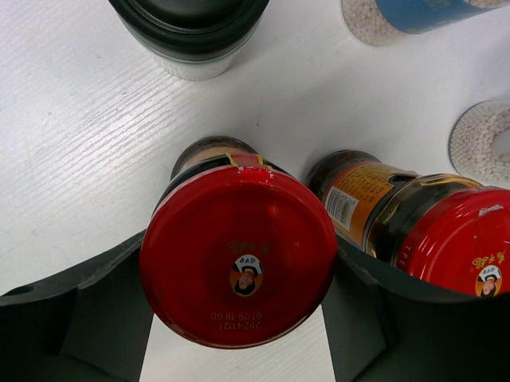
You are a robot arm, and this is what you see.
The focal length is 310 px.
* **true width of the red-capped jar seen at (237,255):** 6 cm.
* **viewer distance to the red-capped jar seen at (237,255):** 10 cm.
